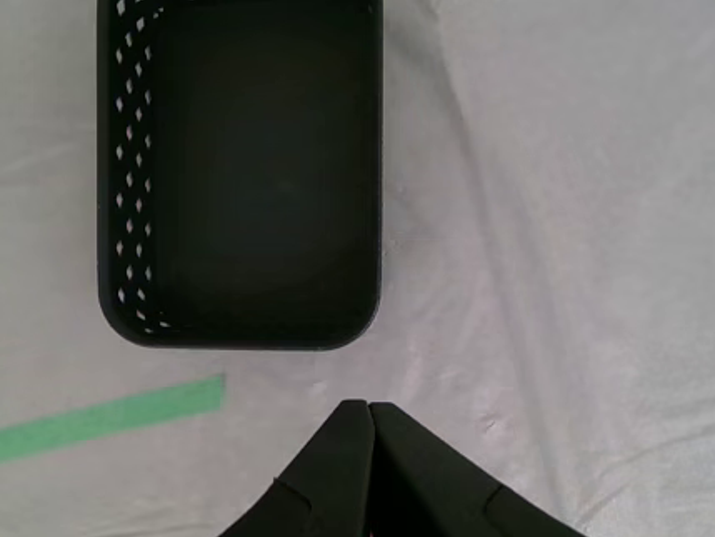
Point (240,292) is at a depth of 36.0 cm.
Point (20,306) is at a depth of 37.1 cm.
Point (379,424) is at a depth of 9.4 cm.
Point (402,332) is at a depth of 35.2 cm.
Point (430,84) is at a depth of 35.3 cm.
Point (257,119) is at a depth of 36.1 cm.
